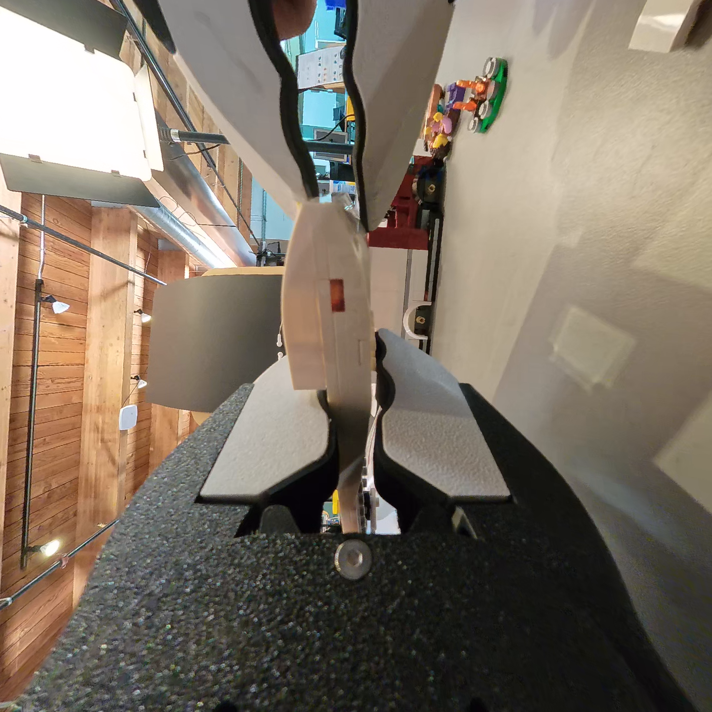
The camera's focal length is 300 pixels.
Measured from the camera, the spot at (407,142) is 8.9 cm away.
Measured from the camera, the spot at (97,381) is 310.7 cm away.
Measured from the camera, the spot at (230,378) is 61.6 cm away.
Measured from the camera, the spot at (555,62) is 12.1 cm away.
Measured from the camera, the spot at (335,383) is 8.3 cm away.
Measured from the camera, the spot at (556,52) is 12.0 cm away.
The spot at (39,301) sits 252.1 cm from the camera.
